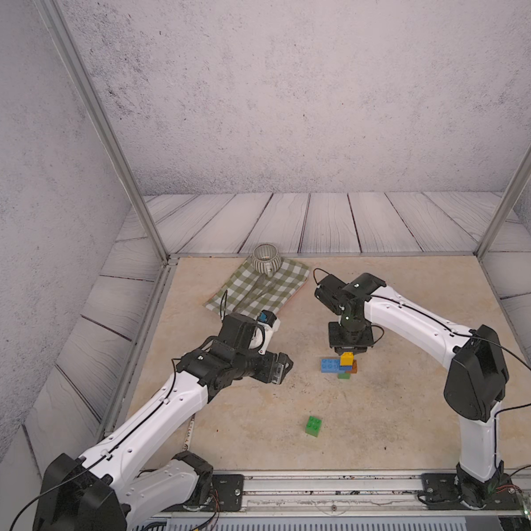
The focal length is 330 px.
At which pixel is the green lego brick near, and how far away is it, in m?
(313, 425), 0.812 m
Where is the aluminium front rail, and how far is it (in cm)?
(286, 497), 75.1 cm
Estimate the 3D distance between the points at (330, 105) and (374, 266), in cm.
55.7
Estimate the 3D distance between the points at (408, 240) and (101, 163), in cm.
101.0
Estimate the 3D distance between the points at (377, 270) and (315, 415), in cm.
56.0
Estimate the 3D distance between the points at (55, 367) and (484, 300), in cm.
120.5
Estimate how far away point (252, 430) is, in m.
0.84
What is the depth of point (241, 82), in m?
0.84
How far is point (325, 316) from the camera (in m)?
1.07
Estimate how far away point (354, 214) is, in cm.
115.0
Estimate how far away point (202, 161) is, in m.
0.99
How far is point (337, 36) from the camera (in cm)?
76.6
